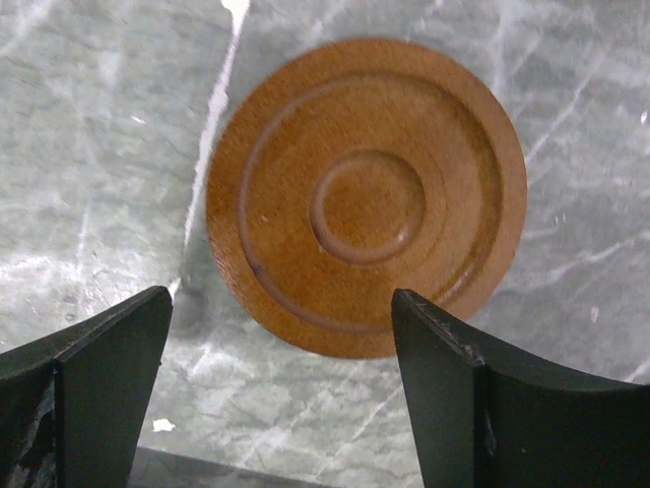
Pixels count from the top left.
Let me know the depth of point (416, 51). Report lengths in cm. 14.0 centimetres
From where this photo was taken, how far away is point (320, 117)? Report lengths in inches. 5.7 inches
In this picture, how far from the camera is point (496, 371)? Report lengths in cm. 7.7 centimetres
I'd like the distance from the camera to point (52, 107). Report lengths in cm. 14.2 centimetres
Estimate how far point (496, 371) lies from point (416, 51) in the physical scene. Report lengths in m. 0.104 metres
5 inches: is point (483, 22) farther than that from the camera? Yes
